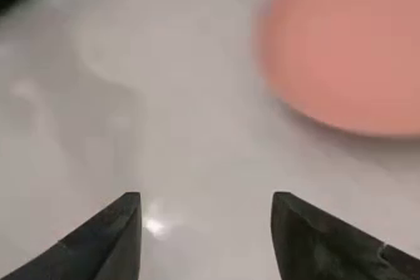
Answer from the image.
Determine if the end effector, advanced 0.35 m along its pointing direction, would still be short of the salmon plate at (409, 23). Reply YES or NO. NO
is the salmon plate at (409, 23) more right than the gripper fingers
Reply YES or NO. YES
